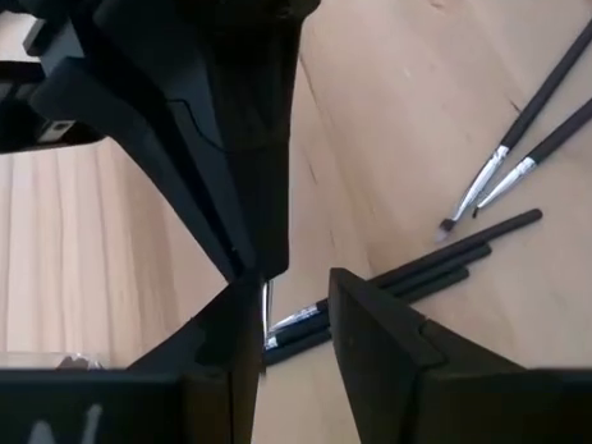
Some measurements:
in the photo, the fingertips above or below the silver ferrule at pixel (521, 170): below
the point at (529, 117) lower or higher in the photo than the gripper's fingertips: higher
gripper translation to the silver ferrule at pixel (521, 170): right 4 inches, up 0 inches, forward 3 inches
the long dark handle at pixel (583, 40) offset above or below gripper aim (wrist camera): up 3 inches
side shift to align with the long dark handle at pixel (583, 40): right 5 inches
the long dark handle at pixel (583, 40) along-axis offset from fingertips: 4 inches
